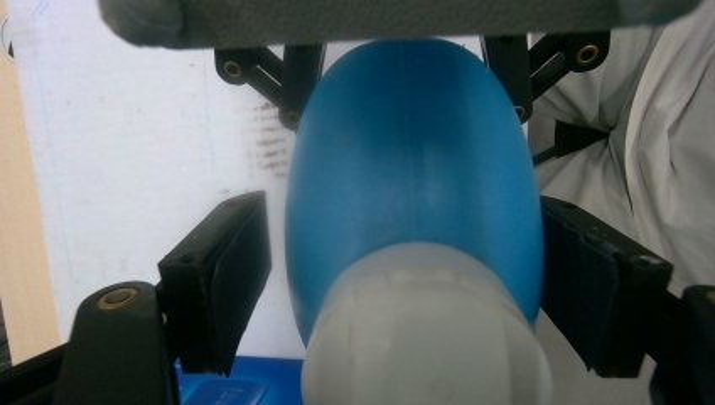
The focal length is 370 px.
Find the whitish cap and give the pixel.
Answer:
[427,329]

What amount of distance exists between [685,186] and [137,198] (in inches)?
22.77

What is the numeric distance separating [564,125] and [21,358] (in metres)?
0.781

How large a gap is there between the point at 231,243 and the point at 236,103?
12.10 inches

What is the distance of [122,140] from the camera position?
0.373 metres

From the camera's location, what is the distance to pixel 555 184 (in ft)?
1.567

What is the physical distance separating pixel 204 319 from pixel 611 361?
0.265 feet

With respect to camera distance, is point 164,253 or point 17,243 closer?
point 164,253

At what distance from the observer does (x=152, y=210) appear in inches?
14.95

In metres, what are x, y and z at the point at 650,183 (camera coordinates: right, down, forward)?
(0.328, -0.022, 0.407)

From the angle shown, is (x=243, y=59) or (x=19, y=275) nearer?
(x=243, y=59)

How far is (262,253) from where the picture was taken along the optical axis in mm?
100

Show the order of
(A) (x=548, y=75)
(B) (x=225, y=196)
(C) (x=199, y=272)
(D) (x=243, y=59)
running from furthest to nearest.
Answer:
(B) (x=225, y=196) → (D) (x=243, y=59) → (A) (x=548, y=75) → (C) (x=199, y=272)

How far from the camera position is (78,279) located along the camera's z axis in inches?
15.82

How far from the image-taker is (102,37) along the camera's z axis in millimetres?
359

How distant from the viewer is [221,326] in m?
0.075

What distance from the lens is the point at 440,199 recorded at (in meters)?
0.066

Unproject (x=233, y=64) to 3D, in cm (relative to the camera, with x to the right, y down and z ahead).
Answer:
(-3.8, -4.3, 11.2)
